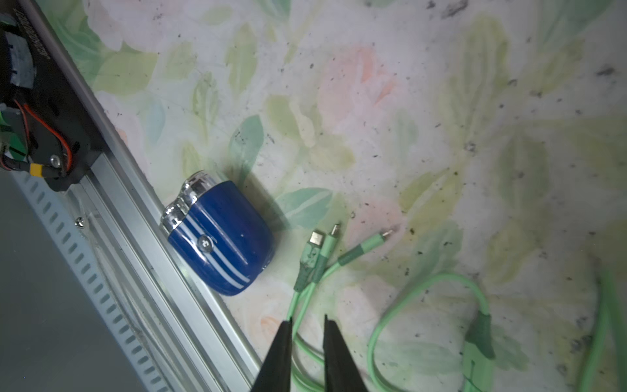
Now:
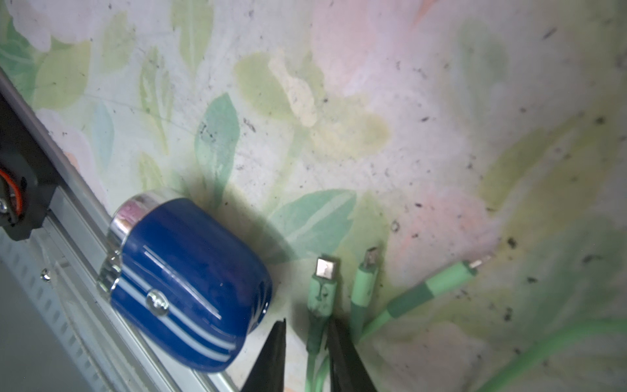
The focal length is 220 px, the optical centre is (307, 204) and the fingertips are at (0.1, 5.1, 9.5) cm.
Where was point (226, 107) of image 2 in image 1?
[256, 124]
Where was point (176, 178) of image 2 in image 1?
[211, 163]
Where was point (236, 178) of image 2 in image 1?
[256, 171]
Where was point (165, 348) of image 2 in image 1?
[202, 275]
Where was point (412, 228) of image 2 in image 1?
[362, 217]
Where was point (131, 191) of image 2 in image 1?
[172, 166]
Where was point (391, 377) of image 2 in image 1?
[340, 308]
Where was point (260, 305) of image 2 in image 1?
[267, 256]
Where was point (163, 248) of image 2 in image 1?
[215, 210]
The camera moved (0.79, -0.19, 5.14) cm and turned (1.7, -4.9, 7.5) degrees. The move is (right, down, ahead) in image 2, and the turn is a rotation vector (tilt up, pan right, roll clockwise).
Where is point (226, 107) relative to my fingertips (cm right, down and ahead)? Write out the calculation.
Match in image 1: (256, 124)
Lens distortion: small
Corrected for the turn = (256, 124) rotated by (-1.7, 4.9, -7.5) degrees = (267, 139)
Shift in x = 267 - 226 = 41 px
Pixels from centre = 267 - 307 = -40 px
Depth = (focal length * move right - pixels from centre * move ahead) / shift = (220 * 0.79 - (-40) * 5.14) / 41 = (173.8 - (-205.6)) / 41 = 379.4 / 41 = 9.3 cm
Right of the camera ≈ -3.4 cm
Down from the camera ≈ -3.8 cm
From the fingertips = (right, down, depth) - fingertips = (-3.4, -3.8, 9.3) - (0.1, 5.1, 9.5) = (-3.5, -8.9, -0.2) cm
Between the fingers? no
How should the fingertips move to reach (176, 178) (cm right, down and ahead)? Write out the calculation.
Match in image 1: (211, 163)
Lens distortion: small
Corrected for the turn = (211, 163) rotated by (-1.7, 4.9, -7.5) degrees = (229, 182)
Shift in x = 229 - 176 = 53 px
Pixels from centre = 229 - 307 = -78 px
Depth = (focal length * move right - pixels from centre * move ahead) / shift = (220 * 0.79 - (-78) * 5.14) / 53 = (173.8 - (-400.92)) / 53 = 574.72 / 53 = 10.8 cm
Right of the camera = (x - centre x) * depth / focal length = (176 - 307) * 10.8 / 220 = -6.4 cm
Down from the camera = (y - centre y) * depth / focal length = (178 - 204) * 10.8 / 220 = -1.3 cm
From the fingertips = (right, down, depth) - fingertips = (-6.4, -1.3, 10.8) - (0.1, 5.1, 9.5) = (-6.5, -6.4, 1.3) cm
Between the fingers? no
